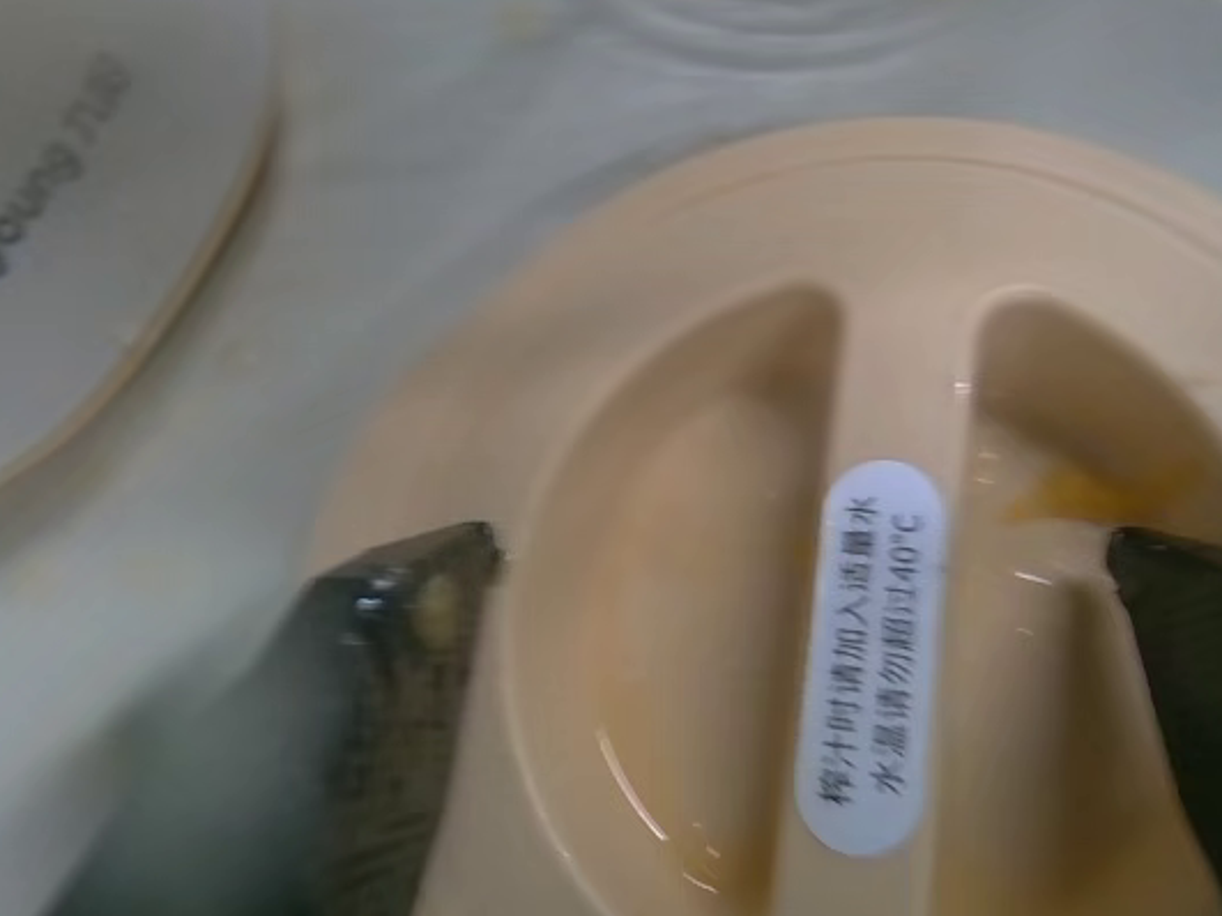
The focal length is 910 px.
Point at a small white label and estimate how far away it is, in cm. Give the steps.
Location: (875, 597)
Endpoints: (855, 855), (885, 460)
Size in the image = sqrt((885 - 855)**2 + (855 - 460)**2) = 396 px
Physical size ~ 3.9 cm
Depth = focal length * physical size / size in the image = 910 * 3.9 / 396 = 9.0 cm
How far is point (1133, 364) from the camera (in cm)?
9.8
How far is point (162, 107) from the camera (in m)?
0.141
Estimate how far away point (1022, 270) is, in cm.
10.1
